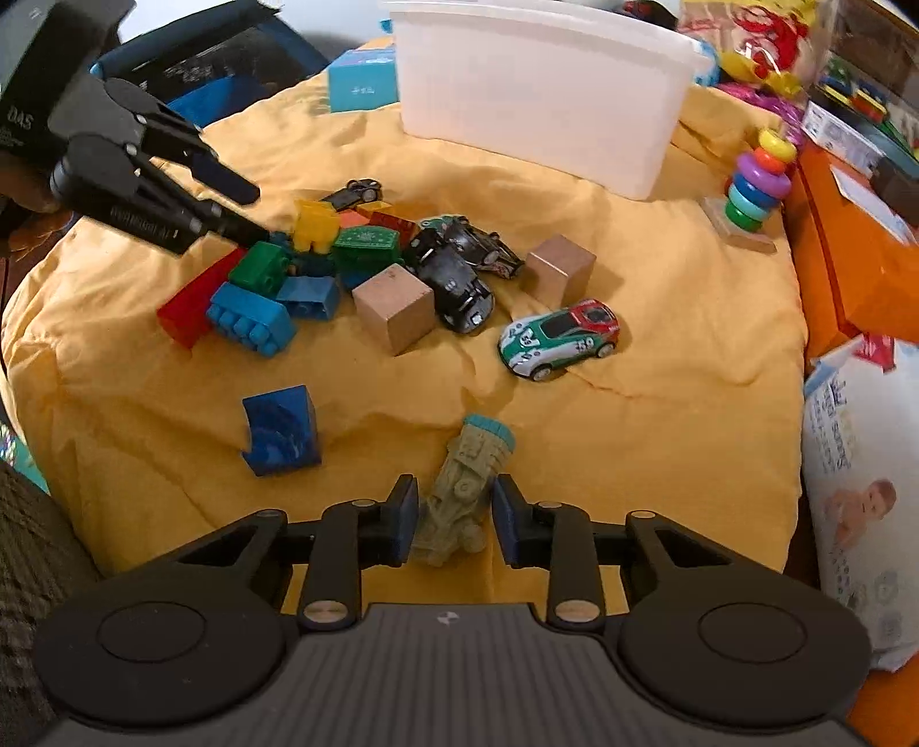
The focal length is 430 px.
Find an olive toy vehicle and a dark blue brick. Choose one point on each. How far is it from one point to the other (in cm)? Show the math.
Olive toy vehicle: at (465, 489), depth ≈ 15.1 cm
Dark blue brick: at (282, 431), depth ≈ 16.4 cm
Difference in the image plane ≈ 7.6 cm
Depth difference = 16.4 − 15.1 = 1.3 cm
Total distance = √(difference in the image plane² + depth difference²) = √(7.6² + 1.3²) = 7.7 cm
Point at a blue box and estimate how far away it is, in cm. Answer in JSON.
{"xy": [361, 80], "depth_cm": 34.8}
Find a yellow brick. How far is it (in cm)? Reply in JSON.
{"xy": [315, 226], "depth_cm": 20.5}
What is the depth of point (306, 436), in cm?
16.2
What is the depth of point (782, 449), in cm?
16.5
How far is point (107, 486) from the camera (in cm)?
15.0
